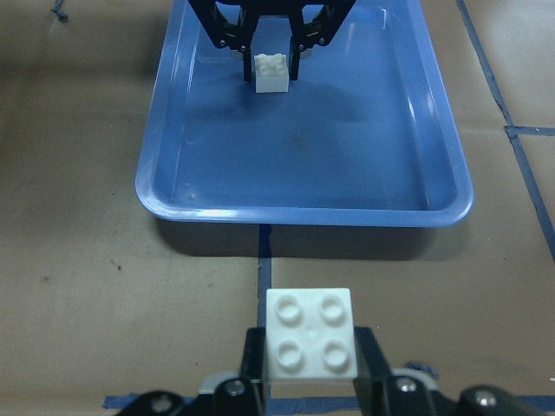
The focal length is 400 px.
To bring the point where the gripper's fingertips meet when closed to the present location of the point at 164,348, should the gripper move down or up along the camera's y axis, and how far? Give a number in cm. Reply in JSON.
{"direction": "down", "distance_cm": 3.9}

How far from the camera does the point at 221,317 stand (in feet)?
0.948

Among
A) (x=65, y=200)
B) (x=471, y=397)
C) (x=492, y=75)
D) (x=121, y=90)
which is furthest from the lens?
(x=492, y=75)

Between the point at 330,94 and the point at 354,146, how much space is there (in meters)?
0.068

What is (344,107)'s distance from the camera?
397 mm

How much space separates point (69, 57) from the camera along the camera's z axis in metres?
0.416

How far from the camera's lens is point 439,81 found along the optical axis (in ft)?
1.236

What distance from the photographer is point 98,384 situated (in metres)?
0.264

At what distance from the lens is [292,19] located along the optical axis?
33.4 cm

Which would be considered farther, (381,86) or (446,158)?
(381,86)

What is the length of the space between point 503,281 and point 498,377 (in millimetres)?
74

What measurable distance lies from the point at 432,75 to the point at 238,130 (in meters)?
0.191

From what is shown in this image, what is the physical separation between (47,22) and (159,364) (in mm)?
396

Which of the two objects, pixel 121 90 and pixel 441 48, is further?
pixel 441 48

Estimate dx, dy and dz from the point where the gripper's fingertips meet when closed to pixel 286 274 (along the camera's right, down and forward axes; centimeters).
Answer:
(-0.6, -0.7, 14.7)

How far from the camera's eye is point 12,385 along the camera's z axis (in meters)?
0.261

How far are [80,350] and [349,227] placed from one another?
0.216m

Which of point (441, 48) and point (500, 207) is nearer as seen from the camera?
point (500, 207)

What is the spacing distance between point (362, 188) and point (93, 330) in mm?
237

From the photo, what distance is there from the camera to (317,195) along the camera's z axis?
0.344 meters

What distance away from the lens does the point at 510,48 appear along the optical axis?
45.7cm

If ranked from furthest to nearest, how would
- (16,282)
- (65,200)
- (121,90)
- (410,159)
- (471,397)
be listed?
1. (121,90)
2. (410,159)
3. (65,200)
4. (16,282)
5. (471,397)

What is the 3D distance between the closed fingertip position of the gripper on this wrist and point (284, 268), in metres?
0.150

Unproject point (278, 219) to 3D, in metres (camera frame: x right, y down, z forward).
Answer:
(0.000, 0.009, 0.296)

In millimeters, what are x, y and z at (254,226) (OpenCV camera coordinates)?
(-20, 15, 326)

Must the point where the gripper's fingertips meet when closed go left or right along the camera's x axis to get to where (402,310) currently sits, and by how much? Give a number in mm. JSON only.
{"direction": "right", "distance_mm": 79}

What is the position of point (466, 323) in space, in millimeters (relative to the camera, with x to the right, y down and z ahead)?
(137, 85, 295)
